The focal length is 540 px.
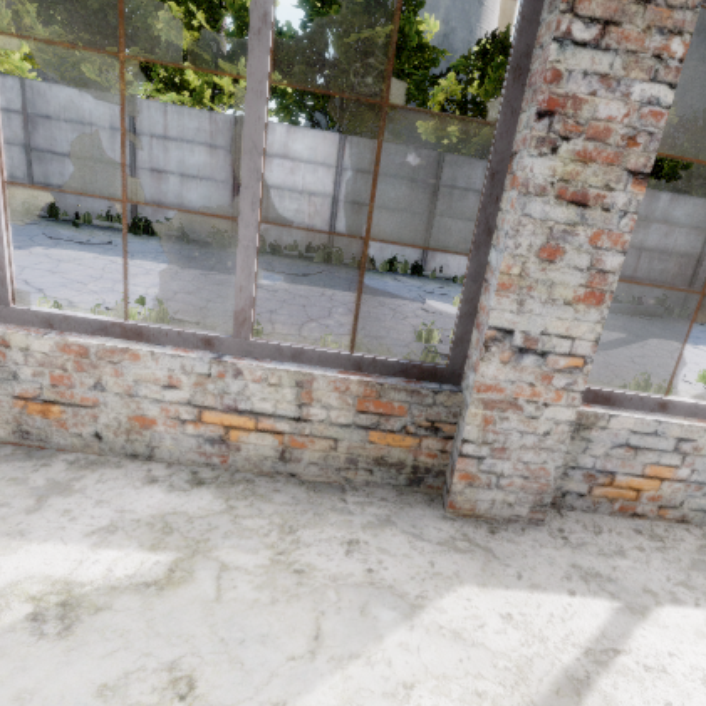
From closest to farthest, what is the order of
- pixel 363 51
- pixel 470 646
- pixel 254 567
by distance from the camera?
pixel 470 646 < pixel 254 567 < pixel 363 51

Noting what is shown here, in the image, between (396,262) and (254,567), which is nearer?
(254,567)

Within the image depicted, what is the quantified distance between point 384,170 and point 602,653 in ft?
52.3

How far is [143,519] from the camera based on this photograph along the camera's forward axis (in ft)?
9.17

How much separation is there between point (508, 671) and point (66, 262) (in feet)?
42.0

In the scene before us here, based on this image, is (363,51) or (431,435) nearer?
(431,435)

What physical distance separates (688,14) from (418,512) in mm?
2746

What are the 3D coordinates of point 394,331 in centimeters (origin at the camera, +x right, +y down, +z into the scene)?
(90, -42, 1085)

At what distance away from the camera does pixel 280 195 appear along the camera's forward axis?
17042 millimetres

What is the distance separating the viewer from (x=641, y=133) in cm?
238

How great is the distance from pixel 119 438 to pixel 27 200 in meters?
17.4

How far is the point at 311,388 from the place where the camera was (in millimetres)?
3087

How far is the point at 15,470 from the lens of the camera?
3072mm

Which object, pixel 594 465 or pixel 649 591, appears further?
pixel 594 465

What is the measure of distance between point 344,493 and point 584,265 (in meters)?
1.85

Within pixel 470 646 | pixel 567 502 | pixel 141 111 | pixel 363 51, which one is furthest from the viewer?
pixel 363 51

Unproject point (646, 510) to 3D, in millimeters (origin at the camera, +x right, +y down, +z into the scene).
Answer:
(1889, 1015, 3243)

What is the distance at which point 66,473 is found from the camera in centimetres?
309

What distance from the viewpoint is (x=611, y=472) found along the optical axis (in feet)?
10.4

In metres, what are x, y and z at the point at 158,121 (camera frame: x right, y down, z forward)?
(-5.54, -6.68, 16.46)

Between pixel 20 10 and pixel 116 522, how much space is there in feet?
76.5

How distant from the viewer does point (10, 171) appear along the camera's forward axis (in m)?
17.3

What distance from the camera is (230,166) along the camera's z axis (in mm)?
16768
